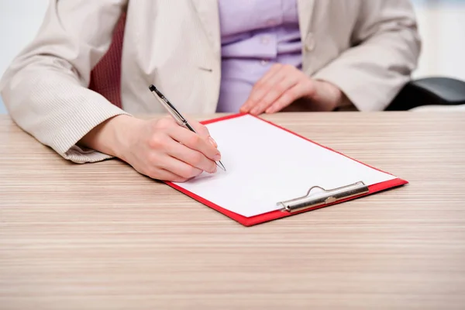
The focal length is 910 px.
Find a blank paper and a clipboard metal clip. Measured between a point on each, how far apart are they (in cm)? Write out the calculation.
Blank paper: pixel (271, 167), depth: about 114.3 cm
Clipboard metal clip: pixel (323, 197), depth: about 104.5 cm
Gap in the image plane: about 6.4 cm
Depth gap = 114.3 - 104.5 = 9.8 cm
Distance = sqrt(gap in the image plane^2 + depth gap^2) = sqrt(6.4^2 + 9.8^2) = 11.7 cm
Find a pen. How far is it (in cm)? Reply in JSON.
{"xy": [176, 114], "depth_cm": 113.3}
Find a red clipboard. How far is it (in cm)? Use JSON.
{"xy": [299, 206], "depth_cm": 103.1}
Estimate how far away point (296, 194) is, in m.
1.065
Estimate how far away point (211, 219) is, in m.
1.025
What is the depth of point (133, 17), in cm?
146.8
